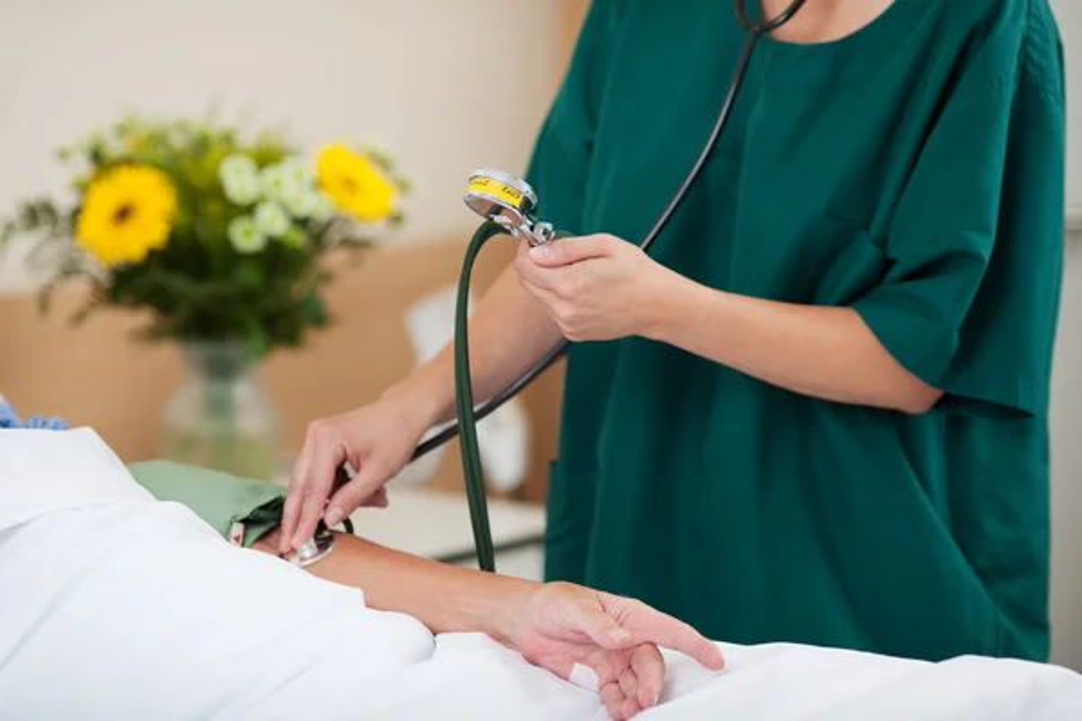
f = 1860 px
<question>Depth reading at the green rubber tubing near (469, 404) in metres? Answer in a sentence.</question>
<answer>The camera is 1.4 m from the green rubber tubing near (469, 404).</answer>
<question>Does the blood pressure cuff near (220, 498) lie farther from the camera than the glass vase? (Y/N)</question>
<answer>N</answer>
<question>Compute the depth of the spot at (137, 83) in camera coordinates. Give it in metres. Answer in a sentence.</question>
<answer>It's about 2.5 m away.</answer>
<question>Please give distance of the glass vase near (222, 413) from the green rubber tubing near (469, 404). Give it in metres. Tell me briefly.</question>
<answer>Just about 0.9 m.</answer>
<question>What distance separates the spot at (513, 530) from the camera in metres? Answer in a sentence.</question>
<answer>Its depth is about 2.4 m.</answer>
